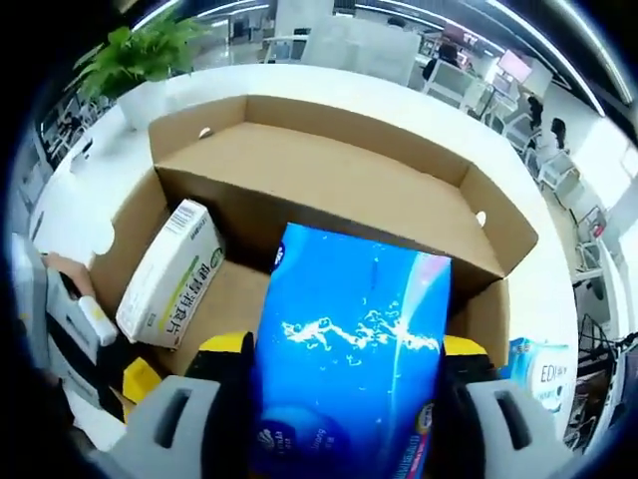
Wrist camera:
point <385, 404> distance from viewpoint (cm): 6.7
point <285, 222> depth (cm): 14.1
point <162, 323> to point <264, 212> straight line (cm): 11.7
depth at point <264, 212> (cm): 14.0
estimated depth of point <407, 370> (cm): 7.5
